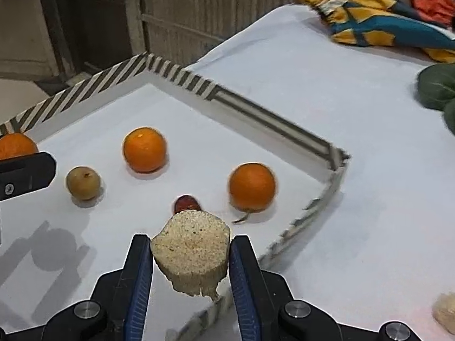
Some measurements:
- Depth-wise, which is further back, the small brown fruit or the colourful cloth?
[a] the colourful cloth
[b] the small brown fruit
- a
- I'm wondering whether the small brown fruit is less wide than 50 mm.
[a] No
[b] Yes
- b
